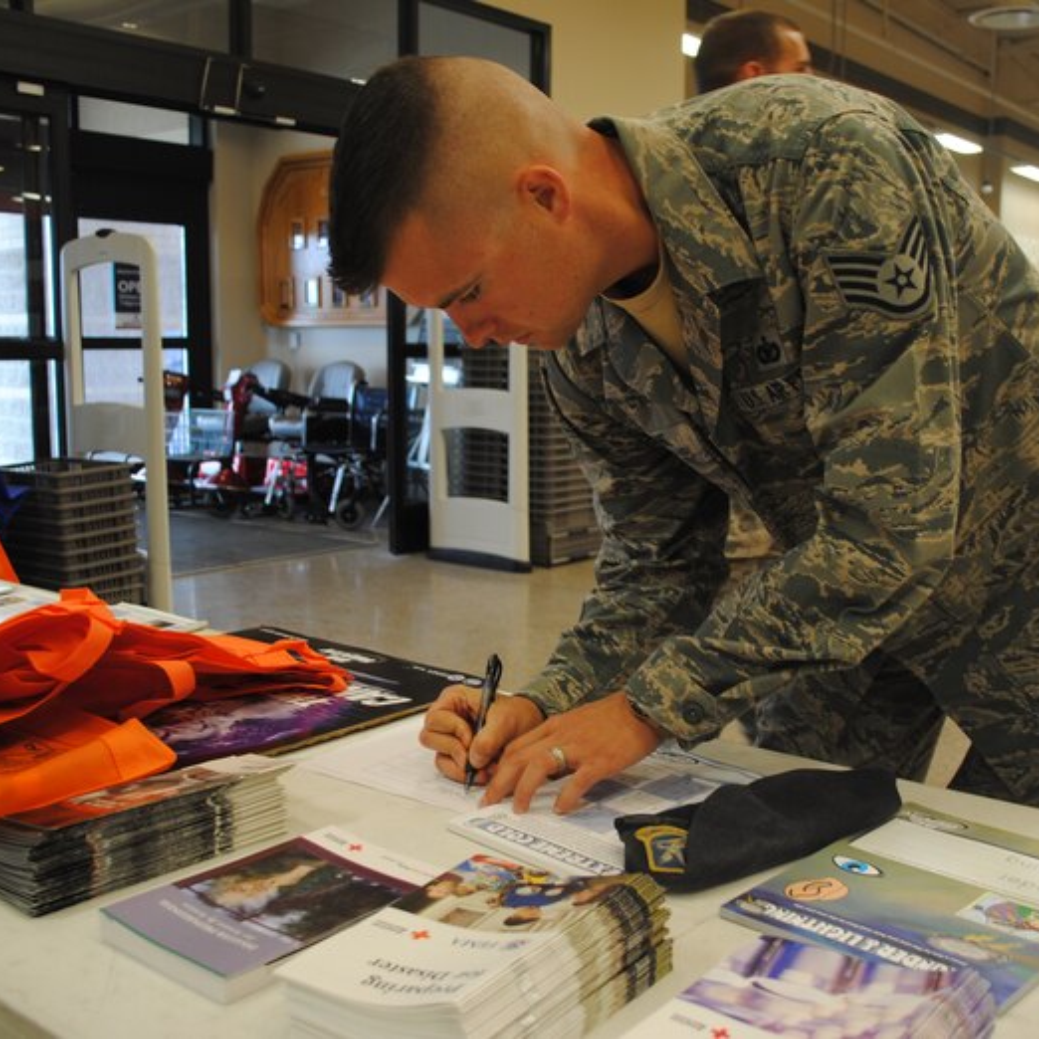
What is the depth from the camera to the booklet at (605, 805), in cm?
117.0
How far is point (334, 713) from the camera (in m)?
1.497
